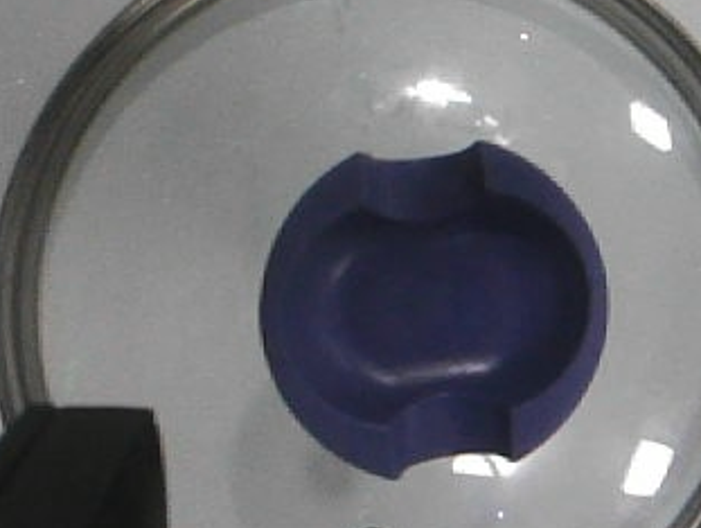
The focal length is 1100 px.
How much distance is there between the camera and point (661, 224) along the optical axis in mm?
252

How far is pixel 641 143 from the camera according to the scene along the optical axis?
253 millimetres

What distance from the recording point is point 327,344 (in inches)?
7.78

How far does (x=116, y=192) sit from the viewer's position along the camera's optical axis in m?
0.250

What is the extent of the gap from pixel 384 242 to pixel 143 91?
80 mm

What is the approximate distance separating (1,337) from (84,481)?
0.157 m

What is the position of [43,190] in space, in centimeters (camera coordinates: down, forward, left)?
(-1.6, 24.6, 6.5)

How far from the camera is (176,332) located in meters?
0.249

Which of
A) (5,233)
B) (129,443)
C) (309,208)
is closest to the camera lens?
(129,443)

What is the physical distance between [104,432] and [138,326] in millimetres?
150

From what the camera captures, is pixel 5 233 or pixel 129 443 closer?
pixel 129 443

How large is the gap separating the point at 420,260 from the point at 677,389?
85mm

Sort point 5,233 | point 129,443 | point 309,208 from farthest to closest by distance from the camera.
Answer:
point 5,233 → point 309,208 → point 129,443

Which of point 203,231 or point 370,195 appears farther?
point 203,231

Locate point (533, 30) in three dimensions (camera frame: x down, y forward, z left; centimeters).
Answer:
(-5.4, 25.4, -4.2)

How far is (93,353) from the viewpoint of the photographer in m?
0.249

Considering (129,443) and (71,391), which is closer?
(129,443)

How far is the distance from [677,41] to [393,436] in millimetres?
119

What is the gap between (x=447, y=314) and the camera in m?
0.202

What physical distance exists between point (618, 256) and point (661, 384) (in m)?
0.031

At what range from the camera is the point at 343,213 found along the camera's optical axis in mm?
196

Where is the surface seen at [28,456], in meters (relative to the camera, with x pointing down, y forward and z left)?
(0.016, 0.098, 0.027)

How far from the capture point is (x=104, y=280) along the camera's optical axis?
0.819 ft
